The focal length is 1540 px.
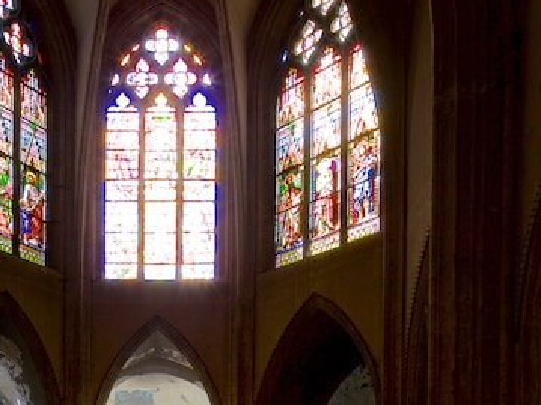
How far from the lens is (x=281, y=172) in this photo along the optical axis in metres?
27.1

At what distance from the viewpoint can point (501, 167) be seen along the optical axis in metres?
16.6

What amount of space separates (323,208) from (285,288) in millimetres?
1523

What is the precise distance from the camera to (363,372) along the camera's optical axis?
94.1 ft

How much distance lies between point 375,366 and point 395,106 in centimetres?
426

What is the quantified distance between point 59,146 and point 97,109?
981 millimetres

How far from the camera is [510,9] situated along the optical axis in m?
16.7

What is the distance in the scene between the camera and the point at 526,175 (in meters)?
16.2

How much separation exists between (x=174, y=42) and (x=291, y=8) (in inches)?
106

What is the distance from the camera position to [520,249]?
641 inches

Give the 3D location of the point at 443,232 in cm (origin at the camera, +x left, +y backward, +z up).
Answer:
(-187, -1692, -33)

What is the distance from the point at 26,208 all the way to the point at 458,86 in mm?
11878

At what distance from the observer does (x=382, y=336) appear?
23.3 meters

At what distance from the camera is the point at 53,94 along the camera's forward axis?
90.8 ft

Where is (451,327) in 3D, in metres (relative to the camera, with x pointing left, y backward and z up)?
(-1.91, -16.52, -1.33)

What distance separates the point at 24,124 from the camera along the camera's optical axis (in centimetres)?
2701

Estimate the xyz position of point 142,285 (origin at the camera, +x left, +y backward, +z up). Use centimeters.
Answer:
(229, -2743, -148)

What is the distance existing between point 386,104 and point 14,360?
29.5ft
